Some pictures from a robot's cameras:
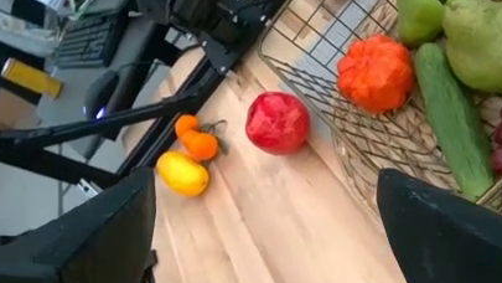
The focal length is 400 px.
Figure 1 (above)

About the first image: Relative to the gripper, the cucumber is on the right.
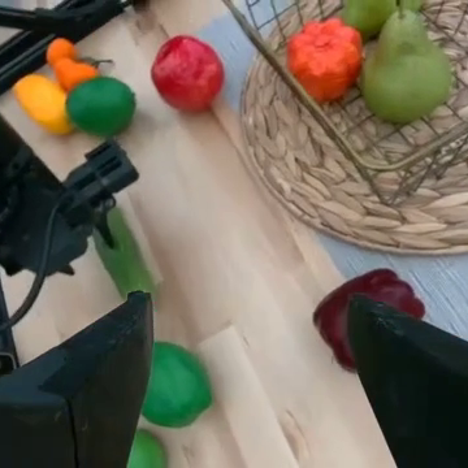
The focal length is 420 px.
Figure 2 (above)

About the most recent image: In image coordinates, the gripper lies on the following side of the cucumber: right.
